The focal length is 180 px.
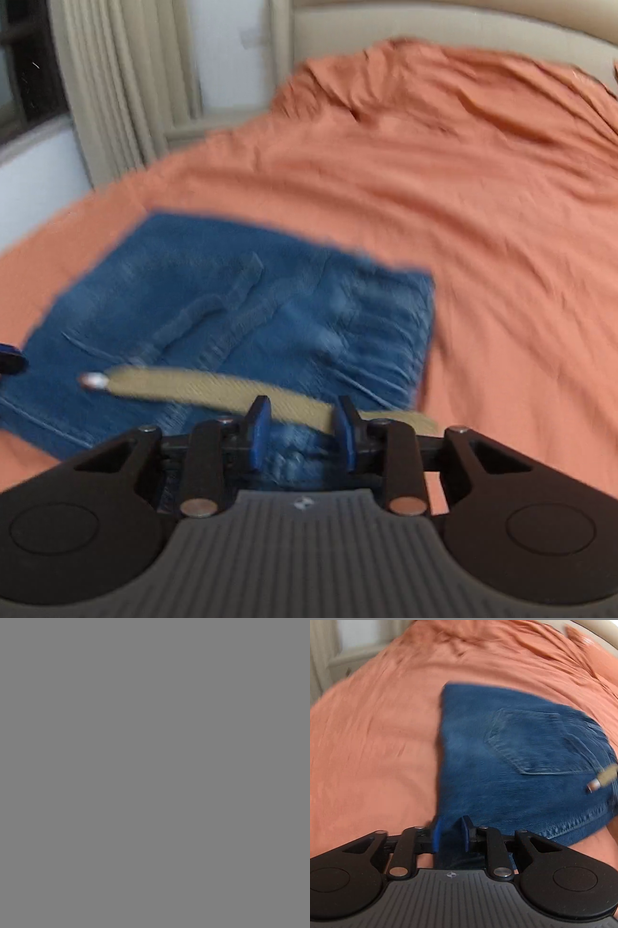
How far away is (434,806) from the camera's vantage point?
158 mm

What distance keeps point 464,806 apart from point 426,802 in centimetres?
3.6

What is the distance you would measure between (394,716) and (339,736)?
8.1cm

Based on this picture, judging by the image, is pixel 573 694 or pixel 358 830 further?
pixel 573 694

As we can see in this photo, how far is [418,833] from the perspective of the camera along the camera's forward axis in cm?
9.7

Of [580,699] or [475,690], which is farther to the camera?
[580,699]

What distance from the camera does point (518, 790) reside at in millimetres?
157

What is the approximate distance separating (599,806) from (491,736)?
0.505 ft

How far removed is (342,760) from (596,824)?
0.978 ft

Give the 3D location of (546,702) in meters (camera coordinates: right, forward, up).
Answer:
(0.151, 0.279, 0.129)

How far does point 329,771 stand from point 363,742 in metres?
0.054

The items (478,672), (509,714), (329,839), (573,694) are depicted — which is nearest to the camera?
(329,839)

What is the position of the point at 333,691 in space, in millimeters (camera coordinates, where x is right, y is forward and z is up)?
(-260, 260, 171)

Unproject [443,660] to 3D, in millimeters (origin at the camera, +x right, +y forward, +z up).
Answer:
(-47, 390, 294)

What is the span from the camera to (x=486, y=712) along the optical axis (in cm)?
22.6

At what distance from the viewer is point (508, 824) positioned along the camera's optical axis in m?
0.141

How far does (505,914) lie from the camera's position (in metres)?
0.040

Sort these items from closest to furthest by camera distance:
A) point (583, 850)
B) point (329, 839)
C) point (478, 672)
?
point (329, 839) < point (583, 850) < point (478, 672)

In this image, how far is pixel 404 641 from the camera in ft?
2.070

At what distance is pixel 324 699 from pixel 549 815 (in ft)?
1.291

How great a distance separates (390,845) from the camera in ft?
0.276

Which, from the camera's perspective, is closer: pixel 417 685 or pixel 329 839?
pixel 329 839

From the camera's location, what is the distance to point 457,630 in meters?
0.606
